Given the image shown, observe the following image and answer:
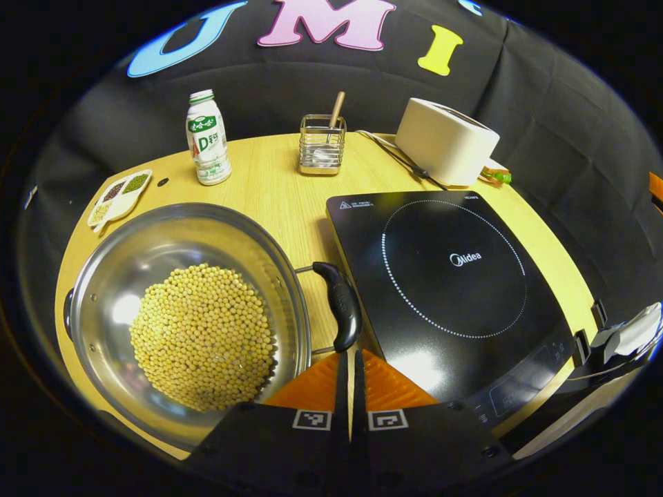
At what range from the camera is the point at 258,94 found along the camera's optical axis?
43.7cm

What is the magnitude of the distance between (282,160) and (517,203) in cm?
55.6

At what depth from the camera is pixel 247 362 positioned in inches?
6.60

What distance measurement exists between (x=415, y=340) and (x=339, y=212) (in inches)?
6.47

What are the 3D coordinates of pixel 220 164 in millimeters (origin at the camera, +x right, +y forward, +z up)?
(-195, 324, 165)

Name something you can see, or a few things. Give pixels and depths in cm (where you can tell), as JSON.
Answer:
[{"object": "steel pot", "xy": [134, 248]}, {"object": "white toaster", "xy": [449, 141], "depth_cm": 30.8}, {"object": "white bottle", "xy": [208, 138], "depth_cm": 26.9}, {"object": "black induction cooktop", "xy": [458, 276], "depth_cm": 19.4}, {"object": "spoon", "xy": [337, 110], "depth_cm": 33.9}, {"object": "small divided dish", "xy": [119, 197]}]

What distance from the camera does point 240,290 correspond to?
0.21 m

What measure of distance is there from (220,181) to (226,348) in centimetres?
31.7

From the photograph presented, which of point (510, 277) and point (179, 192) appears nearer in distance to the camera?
point (510, 277)

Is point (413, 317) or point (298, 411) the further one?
point (413, 317)

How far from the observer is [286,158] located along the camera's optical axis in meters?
0.41

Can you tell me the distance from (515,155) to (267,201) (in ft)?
2.94

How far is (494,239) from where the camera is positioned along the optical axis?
0.23 metres

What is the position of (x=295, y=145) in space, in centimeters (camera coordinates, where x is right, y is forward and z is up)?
(-8.8, 45.8, 26.9)

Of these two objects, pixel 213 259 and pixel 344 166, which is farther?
pixel 344 166

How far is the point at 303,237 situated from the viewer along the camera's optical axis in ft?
0.93

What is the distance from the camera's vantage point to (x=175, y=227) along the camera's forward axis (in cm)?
20.7

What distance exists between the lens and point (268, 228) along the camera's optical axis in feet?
0.95
